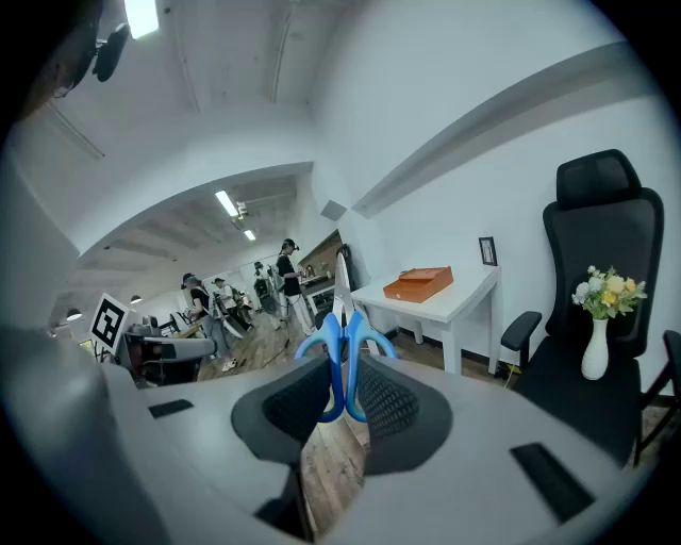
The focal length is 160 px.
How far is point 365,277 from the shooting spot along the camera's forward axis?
6.165 ft

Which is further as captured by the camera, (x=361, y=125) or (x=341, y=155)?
(x=341, y=155)

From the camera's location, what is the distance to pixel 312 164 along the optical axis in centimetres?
175.9

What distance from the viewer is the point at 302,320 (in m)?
2.756

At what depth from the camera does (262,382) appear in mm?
64

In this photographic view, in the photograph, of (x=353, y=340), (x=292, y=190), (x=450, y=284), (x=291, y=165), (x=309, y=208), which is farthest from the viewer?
(x=292, y=190)

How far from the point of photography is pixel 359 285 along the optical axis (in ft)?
6.968

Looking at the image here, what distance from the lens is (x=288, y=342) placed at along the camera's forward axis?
279.7 cm

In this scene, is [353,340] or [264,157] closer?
[353,340]

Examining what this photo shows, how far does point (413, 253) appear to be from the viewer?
1.370m

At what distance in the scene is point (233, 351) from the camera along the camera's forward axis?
2987 millimetres

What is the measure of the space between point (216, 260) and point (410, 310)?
714.2 cm

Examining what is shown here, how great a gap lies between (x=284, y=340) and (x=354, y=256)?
88.00 inches

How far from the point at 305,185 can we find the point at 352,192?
1.964 metres

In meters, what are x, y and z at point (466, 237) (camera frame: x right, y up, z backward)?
(0.811, 0.234, -0.884)

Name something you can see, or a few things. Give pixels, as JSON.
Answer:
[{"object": "scissors", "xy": [344, 346]}]

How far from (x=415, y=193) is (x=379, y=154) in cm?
41.1

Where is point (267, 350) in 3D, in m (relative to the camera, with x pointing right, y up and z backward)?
(-1.371, -1.418, -2.642)
